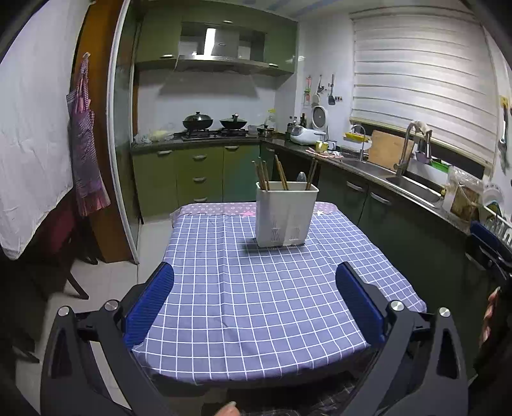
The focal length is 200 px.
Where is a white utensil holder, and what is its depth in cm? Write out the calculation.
Pixel: (285, 213)
Endpoints: (256, 214), (312, 214)
Size in pixels = 312 - 256 = 56 px
True size: about 14.4 cm
Depth = focal length * true size / size in pixels = 200 * 14.4 / 56 = 51.4 cm
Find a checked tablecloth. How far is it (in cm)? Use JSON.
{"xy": [256, 288], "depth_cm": 38.7}
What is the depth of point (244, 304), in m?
0.348
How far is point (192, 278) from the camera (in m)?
0.395
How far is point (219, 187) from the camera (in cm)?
204.3
